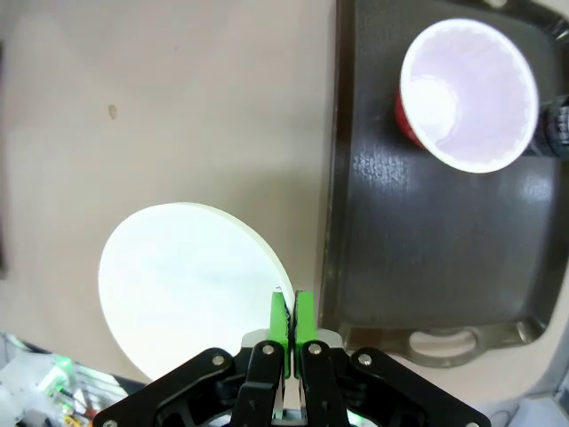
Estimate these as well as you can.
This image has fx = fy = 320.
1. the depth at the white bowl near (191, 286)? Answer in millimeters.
~153 mm.
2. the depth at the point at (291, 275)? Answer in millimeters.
~326 mm.
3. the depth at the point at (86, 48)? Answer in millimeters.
~289 mm.
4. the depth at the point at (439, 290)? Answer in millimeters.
~314 mm.
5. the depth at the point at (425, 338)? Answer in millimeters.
~324 mm.
